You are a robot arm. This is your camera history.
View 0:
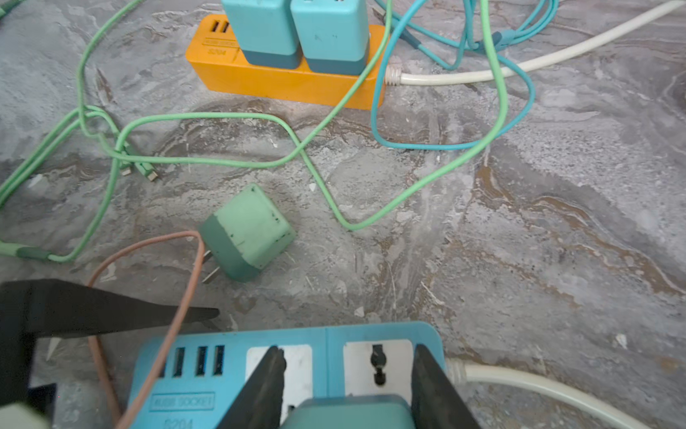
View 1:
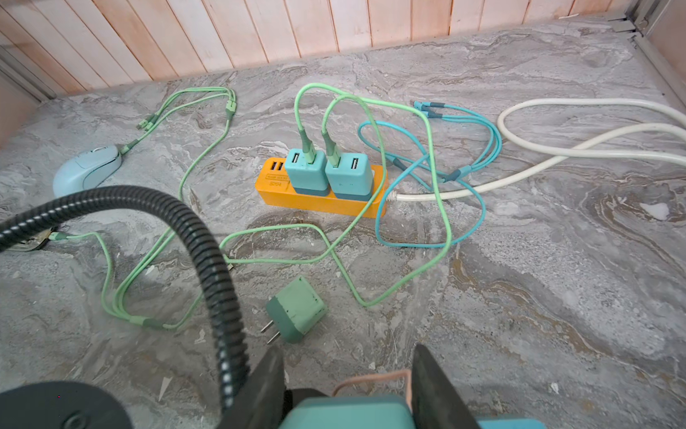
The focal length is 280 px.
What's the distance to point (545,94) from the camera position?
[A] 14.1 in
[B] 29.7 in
[A] 14.1 in
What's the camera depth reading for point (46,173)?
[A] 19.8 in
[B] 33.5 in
[A] 19.8 in
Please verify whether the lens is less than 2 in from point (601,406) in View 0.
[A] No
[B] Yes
[A] No
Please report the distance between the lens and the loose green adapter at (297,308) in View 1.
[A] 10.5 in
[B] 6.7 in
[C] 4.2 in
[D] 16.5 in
[A] 10.5 in
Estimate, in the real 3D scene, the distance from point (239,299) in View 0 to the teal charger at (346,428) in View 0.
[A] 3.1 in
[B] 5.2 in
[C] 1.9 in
[B] 5.2 in
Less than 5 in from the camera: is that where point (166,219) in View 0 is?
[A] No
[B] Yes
[A] No
